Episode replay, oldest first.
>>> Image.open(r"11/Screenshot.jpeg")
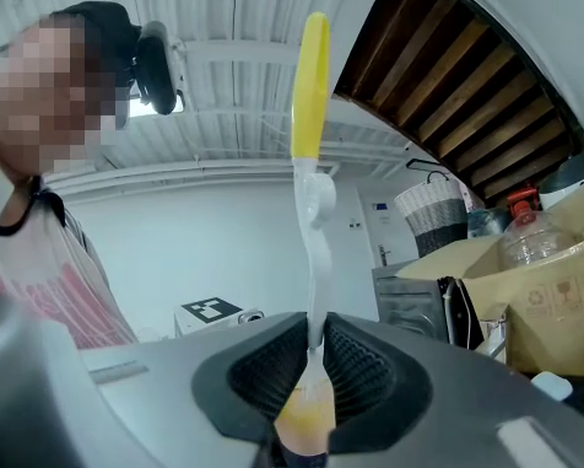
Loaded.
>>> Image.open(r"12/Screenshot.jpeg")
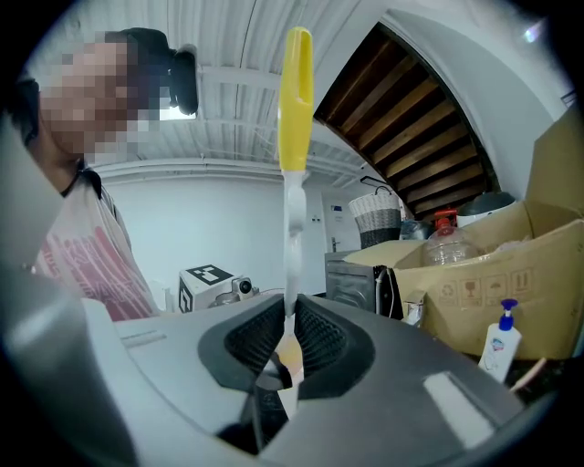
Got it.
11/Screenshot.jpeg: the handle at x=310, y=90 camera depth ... 0.08m.
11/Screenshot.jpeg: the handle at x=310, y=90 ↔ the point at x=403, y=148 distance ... 2.99m.
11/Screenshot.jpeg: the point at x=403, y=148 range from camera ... 2.29m.
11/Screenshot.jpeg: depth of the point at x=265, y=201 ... 2.52m.
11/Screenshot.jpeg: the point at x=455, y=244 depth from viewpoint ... 0.63m.
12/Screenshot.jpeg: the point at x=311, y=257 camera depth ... 2.58m.
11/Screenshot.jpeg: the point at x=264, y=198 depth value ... 2.53m.
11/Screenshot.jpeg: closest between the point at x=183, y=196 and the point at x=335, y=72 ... The point at x=335, y=72.
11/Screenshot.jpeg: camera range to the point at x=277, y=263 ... 2.36m.
